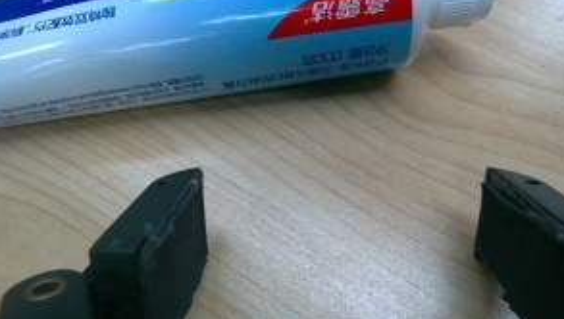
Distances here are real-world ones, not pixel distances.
### How far from the point at (539, 306) is the point at (530, 256)?
0.008 meters

### For the log: distance between the point at (203, 310) and the point at (384, 252)?
A: 0.010 meters
B: 0.046 meters
C: 0.021 meters
B

### how far away is the point at (341, 304) from the point at (278, 173)
A: 0.189 meters
B: 0.066 meters
C: 0.039 meters
D: 0.112 meters
C

### The point at (384, 252): more than 0.04 meters from the lens or not?
A: No
B: Yes
B

